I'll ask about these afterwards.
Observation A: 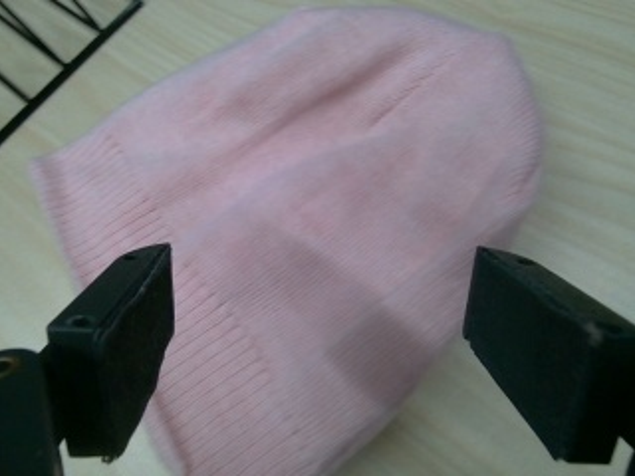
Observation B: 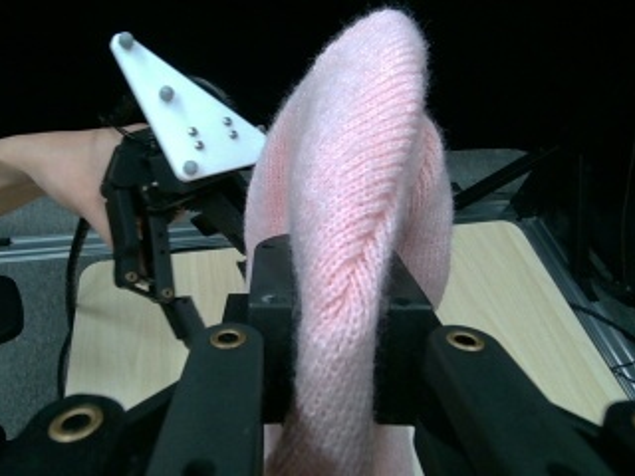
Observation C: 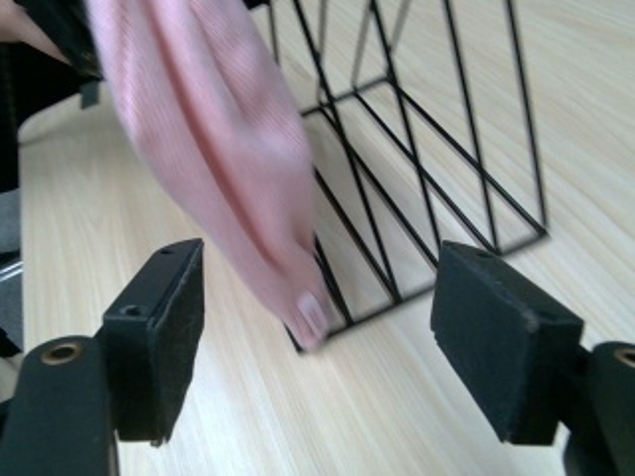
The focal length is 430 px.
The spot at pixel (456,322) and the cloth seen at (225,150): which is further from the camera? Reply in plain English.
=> Looking at the spot at pixel (456,322) and the cloth seen at (225,150), the one further back is the cloth seen at (225,150).
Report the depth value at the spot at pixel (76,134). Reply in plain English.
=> The range from the camera to the spot at pixel (76,134) is 16.2 in.
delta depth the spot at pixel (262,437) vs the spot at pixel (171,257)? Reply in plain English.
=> Along the viewing axis, the spot at pixel (262,437) lies beyond the spot at pixel (171,257) by 5.3 in.
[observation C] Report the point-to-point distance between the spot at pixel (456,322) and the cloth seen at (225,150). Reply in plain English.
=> The spot at pixel (456,322) and the cloth seen at (225,150) are 4.0 in apart.
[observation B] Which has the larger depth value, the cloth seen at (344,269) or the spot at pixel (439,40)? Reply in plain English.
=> Between the cloth seen at (344,269) and the spot at pixel (439,40), the greater distance from the camera belongs to the spot at pixel (439,40).
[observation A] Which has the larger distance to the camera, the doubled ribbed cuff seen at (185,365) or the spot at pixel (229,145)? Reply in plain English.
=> Checking the doubled ribbed cuff seen at (185,365) against the spot at pixel (229,145), the farther from the camera turns out to be the spot at pixel (229,145).
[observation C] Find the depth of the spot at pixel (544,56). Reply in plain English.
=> From the lens, the spot at pixel (544,56) is about 13.5 in away.
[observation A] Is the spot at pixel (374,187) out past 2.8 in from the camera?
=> Yes
